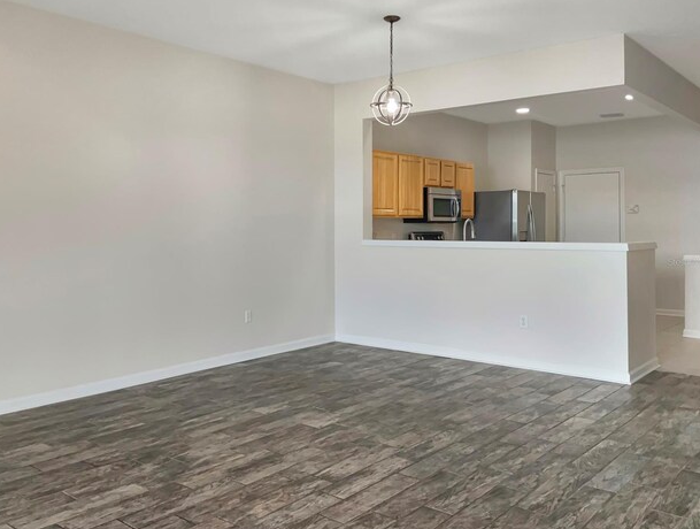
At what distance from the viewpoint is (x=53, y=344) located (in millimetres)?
4348

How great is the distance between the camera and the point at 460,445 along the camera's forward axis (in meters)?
3.47

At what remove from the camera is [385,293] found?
635 cm

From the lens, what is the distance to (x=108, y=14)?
4.31m

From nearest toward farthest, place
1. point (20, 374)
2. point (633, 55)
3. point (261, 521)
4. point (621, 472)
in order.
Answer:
point (261, 521), point (621, 472), point (20, 374), point (633, 55)

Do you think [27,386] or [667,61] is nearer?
[27,386]

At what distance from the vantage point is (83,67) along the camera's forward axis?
446 centimetres

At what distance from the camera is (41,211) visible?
14.0 feet

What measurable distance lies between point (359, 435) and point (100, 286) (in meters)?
2.34

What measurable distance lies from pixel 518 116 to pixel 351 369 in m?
4.83

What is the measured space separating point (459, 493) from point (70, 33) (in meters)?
4.03

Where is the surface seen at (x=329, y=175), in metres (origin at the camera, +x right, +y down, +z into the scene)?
(-0.22, -0.97, 6.61)

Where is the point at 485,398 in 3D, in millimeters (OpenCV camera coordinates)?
(986, 974, 4445)

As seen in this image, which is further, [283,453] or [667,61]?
[667,61]

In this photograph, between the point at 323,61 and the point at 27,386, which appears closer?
the point at 27,386

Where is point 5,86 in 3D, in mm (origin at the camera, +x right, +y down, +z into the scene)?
(-2308, -1189, 4049)

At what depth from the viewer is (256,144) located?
5.80 meters

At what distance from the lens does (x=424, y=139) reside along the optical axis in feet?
25.8

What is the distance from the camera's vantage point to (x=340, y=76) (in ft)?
20.3

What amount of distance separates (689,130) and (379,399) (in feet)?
21.2

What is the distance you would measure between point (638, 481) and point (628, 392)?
176 cm

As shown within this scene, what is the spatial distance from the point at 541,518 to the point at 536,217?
6.23 m

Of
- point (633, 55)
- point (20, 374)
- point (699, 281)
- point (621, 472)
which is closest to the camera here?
point (621, 472)
